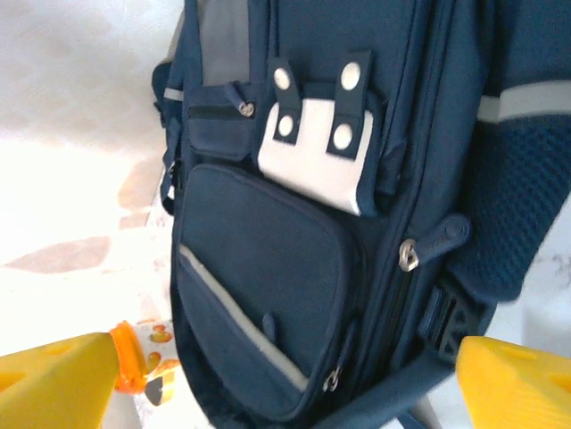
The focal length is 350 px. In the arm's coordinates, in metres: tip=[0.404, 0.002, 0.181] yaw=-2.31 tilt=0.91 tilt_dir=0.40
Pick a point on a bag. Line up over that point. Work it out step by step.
Bag: at (335, 270)
Spot straight below the gripper: (454, 285)
Offset right in the image ~ -0.064 m
Offset up in the image ~ -0.004 m
Image right, in the arm's axes = (cos(yaw), sin(yaw)) = (cos(-2.31), sin(-2.31)) = (-0.674, -0.739)
Image up, in the arm's axes = (-sin(yaw), cos(yaw)) = (0.739, -0.674)
Move = offset right * image right + offset up * image up = -0.064 * (-0.674, -0.739) + (-0.004) * (0.739, -0.674) = (0.040, 0.050) m
New position = tip + move = (0.404, 0.002) + (0.040, 0.050) = (0.444, 0.052) m
Length of the move = sqrt(0.040**2 + 0.050**2) = 0.064 m
Lined up before the move (within 0.02 m)? 0.064 >= 0.02, so no
